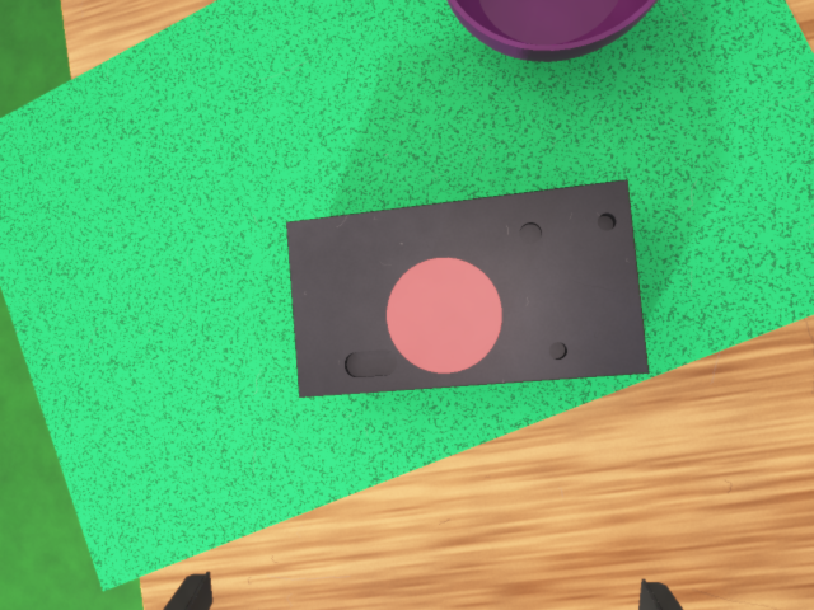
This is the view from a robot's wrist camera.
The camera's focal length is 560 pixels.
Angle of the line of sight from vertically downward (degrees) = 10 deg
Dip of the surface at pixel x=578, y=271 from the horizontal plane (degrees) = 0 deg
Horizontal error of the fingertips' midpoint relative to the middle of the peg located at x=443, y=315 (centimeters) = 5.5 cm
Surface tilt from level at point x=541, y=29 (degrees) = 0 deg
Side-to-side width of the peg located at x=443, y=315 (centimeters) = 3.3 cm
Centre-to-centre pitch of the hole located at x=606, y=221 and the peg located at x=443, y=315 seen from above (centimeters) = 6.2 cm
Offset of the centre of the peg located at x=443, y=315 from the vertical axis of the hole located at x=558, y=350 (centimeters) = 3.8 cm
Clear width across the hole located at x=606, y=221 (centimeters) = 0.6 cm
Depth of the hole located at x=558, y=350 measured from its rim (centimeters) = 0.8 cm
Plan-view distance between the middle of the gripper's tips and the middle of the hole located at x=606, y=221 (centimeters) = 10.2 cm
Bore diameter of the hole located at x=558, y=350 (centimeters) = 0.6 cm
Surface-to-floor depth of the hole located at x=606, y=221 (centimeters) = 0.5 cm
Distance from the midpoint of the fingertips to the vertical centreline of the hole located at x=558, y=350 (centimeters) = 5.6 cm
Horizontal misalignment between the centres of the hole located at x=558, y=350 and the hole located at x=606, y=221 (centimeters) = 4.8 cm
